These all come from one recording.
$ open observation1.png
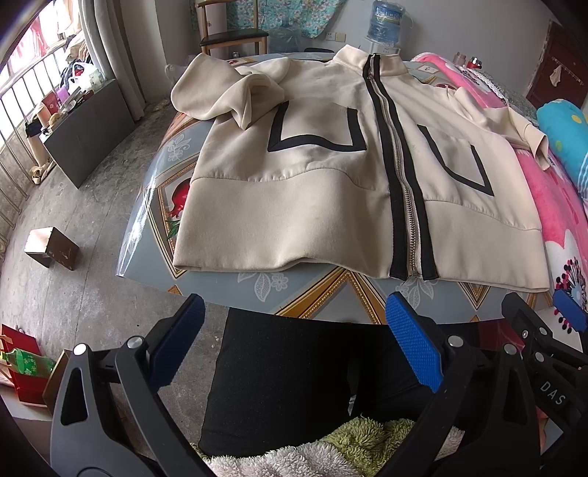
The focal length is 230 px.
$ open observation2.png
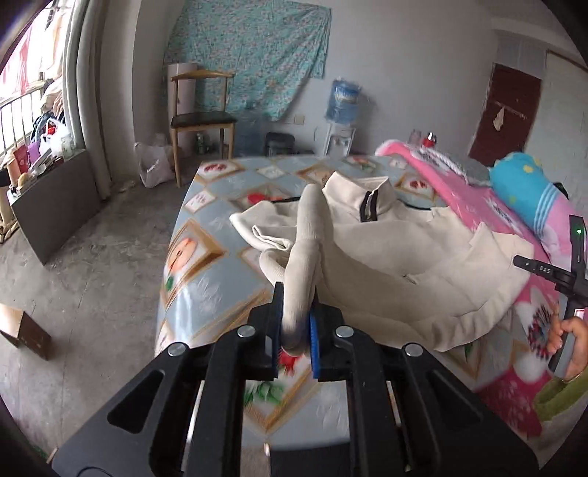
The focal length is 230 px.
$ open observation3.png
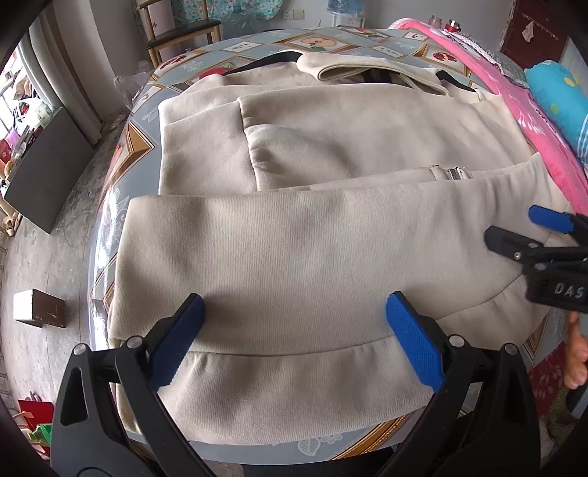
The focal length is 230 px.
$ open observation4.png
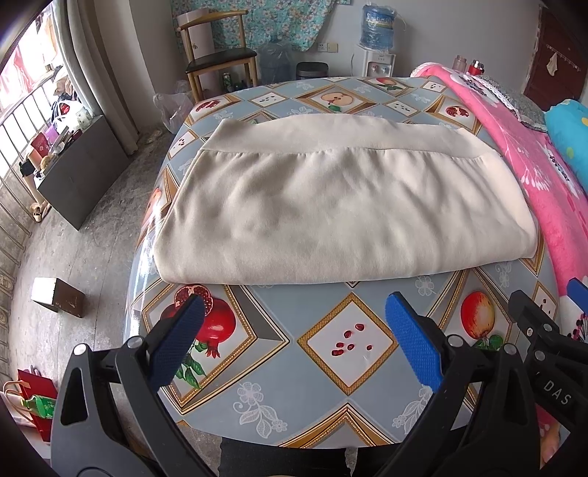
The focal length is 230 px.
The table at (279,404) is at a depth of 15.0 centimeters.
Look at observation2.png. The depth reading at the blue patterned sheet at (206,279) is 27.6 centimeters.
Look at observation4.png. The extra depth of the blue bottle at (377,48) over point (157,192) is 88.0 centimeters.
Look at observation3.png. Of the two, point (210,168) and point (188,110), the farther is point (188,110).
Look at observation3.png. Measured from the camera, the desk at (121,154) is 18.7 centimeters away.
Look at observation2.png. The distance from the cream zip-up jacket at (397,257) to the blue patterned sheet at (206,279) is 29.3 centimeters.
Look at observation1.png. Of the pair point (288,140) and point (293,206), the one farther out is point (288,140).
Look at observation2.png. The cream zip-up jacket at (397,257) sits 34.4 centimeters from the camera.
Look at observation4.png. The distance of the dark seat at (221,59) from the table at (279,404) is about 140.7 centimeters.
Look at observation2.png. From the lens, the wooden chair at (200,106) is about 155.0 centimeters away.
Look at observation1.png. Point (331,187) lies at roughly 19.2 centimeters from the camera.
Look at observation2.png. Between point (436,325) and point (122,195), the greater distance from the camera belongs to point (122,195).
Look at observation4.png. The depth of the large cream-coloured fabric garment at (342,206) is 22.7 centimeters.
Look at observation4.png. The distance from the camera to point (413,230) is 19.1 centimeters.
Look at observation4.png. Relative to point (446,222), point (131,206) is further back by 70.5 centimeters.
